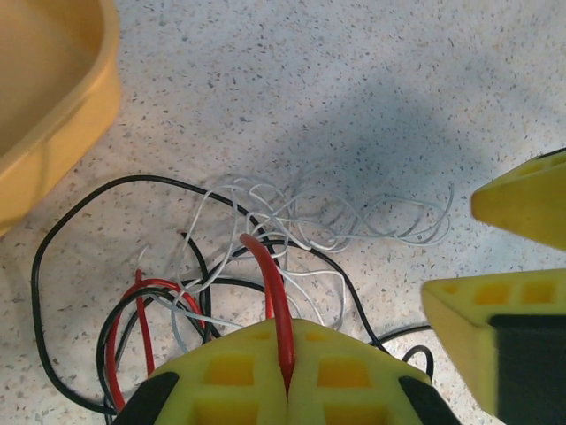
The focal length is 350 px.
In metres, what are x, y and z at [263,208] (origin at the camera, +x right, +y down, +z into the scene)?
(-0.012, -0.002, 0.217)

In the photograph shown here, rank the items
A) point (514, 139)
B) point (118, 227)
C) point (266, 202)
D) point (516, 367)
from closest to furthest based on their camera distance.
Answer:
point (516, 367)
point (118, 227)
point (266, 202)
point (514, 139)

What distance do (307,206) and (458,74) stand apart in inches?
6.84

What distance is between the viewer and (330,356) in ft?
0.232

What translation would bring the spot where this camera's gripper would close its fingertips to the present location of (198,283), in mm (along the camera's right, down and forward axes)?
(-50, 7, 105)

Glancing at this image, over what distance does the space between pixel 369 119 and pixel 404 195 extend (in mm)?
60

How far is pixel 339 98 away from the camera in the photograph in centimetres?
24.6

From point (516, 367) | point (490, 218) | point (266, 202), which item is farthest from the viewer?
point (266, 202)

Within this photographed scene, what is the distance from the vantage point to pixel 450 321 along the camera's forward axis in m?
0.105

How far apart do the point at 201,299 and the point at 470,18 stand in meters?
0.315

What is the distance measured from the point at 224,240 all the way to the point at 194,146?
0.062 m

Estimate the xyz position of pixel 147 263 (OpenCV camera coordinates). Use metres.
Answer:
(-0.077, 0.029, 0.195)

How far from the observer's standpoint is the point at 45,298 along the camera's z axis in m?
0.180

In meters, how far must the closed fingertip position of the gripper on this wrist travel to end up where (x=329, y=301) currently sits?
0.126

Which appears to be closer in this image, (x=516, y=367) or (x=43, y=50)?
(x=516, y=367)

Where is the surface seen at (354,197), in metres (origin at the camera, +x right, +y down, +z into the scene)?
(0.048, -0.010, 0.232)

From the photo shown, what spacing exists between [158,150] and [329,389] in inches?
7.26

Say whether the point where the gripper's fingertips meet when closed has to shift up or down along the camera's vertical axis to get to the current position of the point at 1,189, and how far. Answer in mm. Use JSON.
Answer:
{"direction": "up", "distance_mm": 43}

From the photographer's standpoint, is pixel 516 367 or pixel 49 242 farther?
pixel 49 242

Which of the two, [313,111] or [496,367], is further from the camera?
[313,111]

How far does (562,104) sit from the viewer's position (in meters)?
0.295

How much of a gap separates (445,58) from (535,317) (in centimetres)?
25.3

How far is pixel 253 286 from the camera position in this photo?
0.203 m

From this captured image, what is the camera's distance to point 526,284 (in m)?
0.096

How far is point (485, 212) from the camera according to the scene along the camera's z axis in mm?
174

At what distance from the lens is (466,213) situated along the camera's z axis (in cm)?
25.0

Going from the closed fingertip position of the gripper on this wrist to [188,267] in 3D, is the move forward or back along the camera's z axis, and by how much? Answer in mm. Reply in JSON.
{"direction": "forward", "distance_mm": 106}
